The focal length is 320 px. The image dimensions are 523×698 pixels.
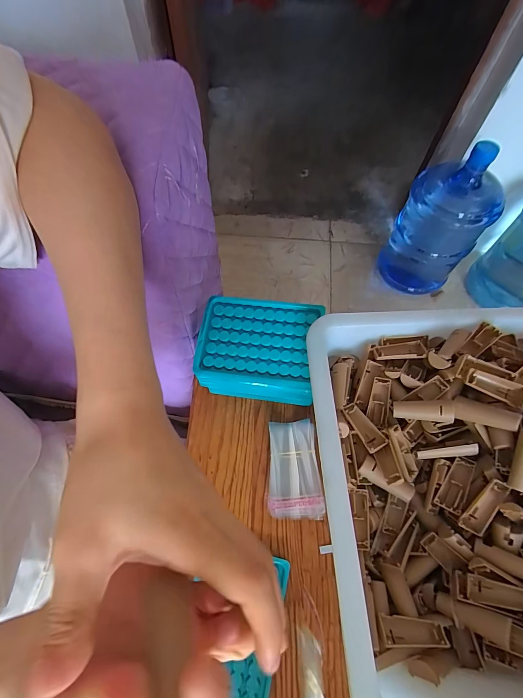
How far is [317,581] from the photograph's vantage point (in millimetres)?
323

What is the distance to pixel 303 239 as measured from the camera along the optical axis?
124.6 cm

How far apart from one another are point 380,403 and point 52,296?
1.109ft

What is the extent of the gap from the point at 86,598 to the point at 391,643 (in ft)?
0.801

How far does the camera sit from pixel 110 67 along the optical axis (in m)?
0.292

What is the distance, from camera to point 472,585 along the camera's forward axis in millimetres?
261

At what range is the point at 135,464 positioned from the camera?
0.467ft

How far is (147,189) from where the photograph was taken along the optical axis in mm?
248

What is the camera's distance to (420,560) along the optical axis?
11.27 inches

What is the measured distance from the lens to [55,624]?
0.111m

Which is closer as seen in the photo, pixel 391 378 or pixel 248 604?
pixel 248 604

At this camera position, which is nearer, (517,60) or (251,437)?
(251,437)

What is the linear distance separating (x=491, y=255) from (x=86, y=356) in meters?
1.254

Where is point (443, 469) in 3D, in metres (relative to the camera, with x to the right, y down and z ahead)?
(0.164, 0.110, 0.291)

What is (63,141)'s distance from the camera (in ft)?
0.653

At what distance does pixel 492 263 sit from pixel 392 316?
100.1cm

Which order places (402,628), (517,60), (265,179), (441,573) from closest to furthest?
(402,628), (441,573), (517,60), (265,179)

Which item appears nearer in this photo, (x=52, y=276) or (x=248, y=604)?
(x=248, y=604)

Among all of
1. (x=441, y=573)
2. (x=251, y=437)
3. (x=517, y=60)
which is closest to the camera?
(x=441, y=573)

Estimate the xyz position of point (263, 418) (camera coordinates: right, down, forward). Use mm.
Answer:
(2, 90, 404)

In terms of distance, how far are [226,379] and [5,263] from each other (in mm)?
207

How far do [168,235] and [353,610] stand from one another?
1.080ft

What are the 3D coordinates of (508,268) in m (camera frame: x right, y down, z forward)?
(0.781, -0.246, 1.073)
